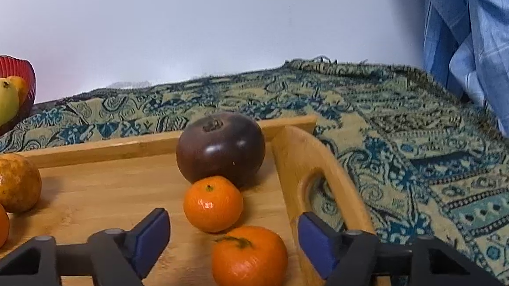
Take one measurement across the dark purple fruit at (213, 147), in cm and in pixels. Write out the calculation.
Actual size ~ 6.4 cm
Edges: (177, 144), (265, 153)
Size in pixels = sqrt((265 - 177)**2 + (153 - 144)**2) = 88 px
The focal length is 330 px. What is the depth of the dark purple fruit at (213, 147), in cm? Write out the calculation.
Distance = focal length * actual size / size in pixels = 330 * 6.4 / 88 = 24.0 cm
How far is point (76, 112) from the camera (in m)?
0.414
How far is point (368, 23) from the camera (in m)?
0.607
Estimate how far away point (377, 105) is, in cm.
37.1
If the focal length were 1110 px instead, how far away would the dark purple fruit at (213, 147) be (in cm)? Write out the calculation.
Distance = focal length * actual size / size in pixels = 1110 * 6.4 / 88 = 80.7 cm
